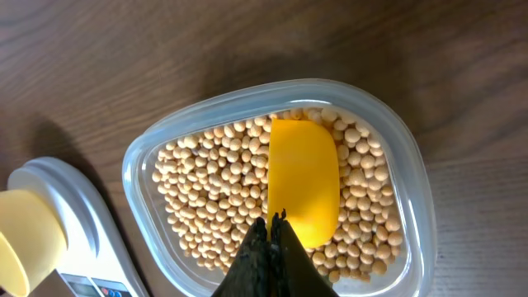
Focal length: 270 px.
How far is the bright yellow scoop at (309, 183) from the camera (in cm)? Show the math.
True size: about 3.1 cm
Opposite edges: (269, 183), (338, 183)
Size in pixels = 338 - 269 = 69 px
Depth = focal length * true size / size in pixels = 270 * 3.1 / 69 = 12.1 cm
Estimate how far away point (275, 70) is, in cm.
17.9
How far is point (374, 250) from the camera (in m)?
0.133
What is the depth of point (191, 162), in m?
0.156
